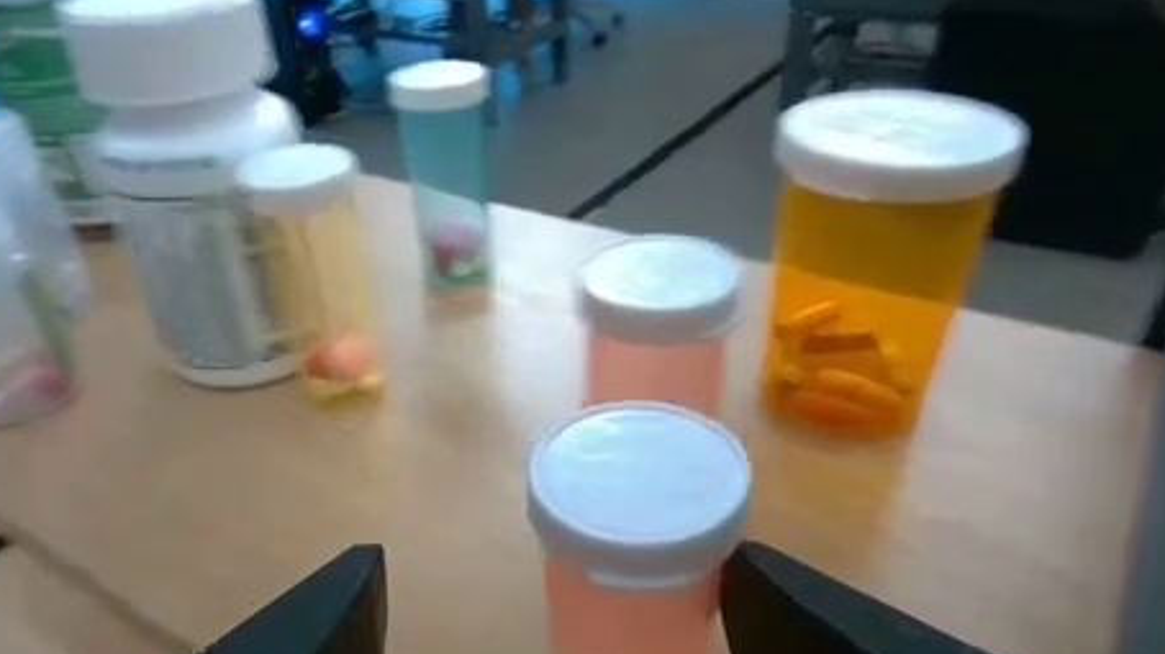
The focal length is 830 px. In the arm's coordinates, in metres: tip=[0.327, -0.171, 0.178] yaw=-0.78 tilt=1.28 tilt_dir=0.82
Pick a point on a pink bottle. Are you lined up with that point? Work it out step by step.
Pink bottle: at (640, 473)
Going straight down, the gripper lands at: (575, 583)
Error right in the picture ≈ 0.008 m
Error up in the picture ≈ -0.004 m
Picture right, in the arm's axes = (cos(yaw), sin(yaw)) = (cos(-0.78), sin(-0.78)) = (0.711, -0.703)
Picture up, in the arm's axes = (-sin(yaw), cos(yaw)) = (0.703, 0.711)
Move = error right · picture right + error up · picture up = 0.008 · (0.711, -0.703) + (-0.004) · (0.703, 0.711) = (0.003, -0.008) m
Goal = tip + move = (0.327, -0.171) + (0.003, -0.008) = (0.330, -0.179) m
Distance to move = √(0.003² + (-0.008)²) = 0.009 m
Lined up (within 0.02 m)? 0.009 < 0.02, so yes
